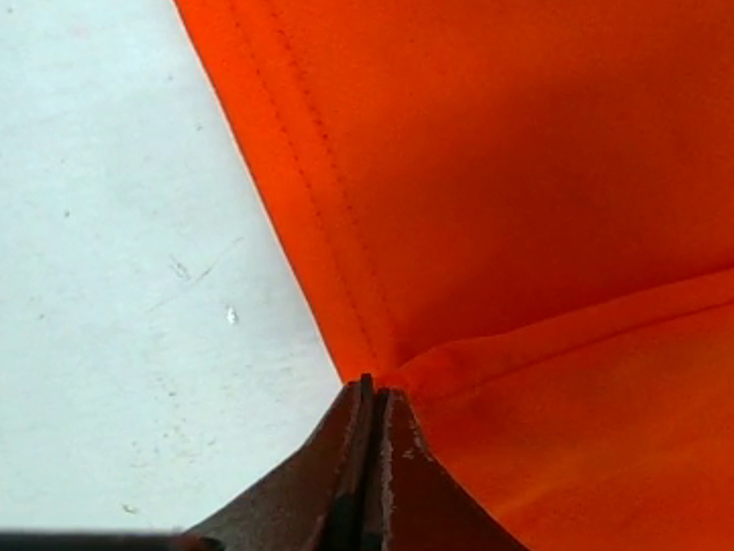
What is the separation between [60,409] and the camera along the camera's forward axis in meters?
0.20

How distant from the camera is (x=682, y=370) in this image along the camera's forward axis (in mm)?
162

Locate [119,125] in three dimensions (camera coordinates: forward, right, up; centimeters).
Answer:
(17.1, -5.2, 3.1)

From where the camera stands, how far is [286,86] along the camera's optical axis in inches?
6.29

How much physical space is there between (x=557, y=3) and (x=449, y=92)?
0.03 m

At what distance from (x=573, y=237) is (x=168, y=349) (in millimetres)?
96

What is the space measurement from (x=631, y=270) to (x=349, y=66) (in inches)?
2.74

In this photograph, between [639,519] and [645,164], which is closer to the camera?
[645,164]

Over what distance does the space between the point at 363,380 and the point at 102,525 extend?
0.345 ft

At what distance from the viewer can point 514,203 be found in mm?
160

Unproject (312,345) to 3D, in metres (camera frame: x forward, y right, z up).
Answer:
(0.183, -0.012, -0.016)

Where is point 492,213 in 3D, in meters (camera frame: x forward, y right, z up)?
(0.161, 0.026, 0.013)

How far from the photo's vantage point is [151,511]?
0.21 metres

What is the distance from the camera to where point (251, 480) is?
19.9 cm

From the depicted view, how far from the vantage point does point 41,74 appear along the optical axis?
0.557 feet

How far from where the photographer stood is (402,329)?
173mm

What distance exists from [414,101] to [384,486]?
0.283 feet

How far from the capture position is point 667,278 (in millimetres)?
161
